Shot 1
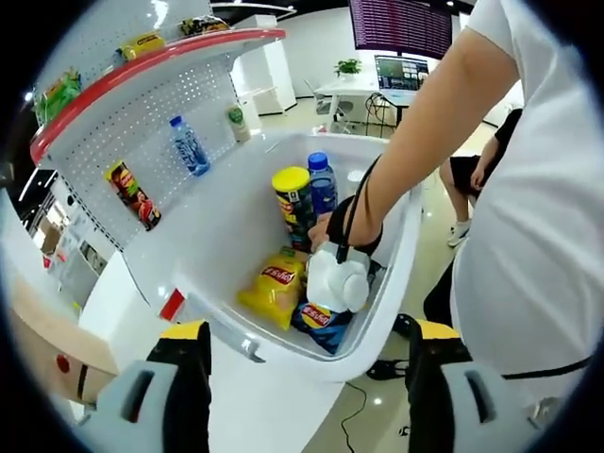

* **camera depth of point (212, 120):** 59.3 centimetres
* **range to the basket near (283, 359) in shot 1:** 14.5 centimetres
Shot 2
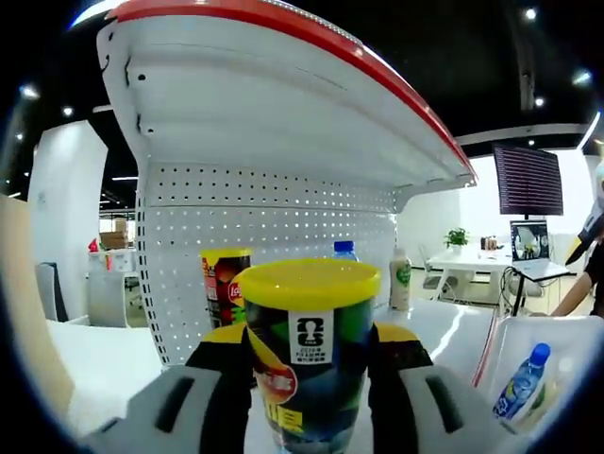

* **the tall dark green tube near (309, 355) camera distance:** 6.5 centimetres
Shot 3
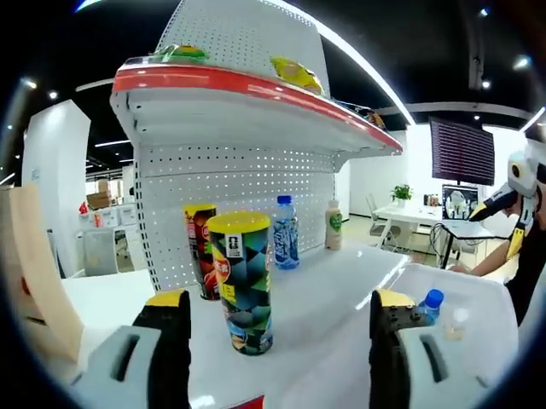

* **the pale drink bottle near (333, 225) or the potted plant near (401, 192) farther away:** the potted plant
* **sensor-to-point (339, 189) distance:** 426.6 centimetres
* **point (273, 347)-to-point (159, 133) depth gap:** 4.5 centimetres
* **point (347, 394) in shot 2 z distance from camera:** 7.0 centimetres
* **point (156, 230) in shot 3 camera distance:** 35.9 centimetres
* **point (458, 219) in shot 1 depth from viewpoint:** 109.4 centimetres
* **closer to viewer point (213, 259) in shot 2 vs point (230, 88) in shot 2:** point (230, 88) in shot 2
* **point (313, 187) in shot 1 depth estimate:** 41.2 centimetres
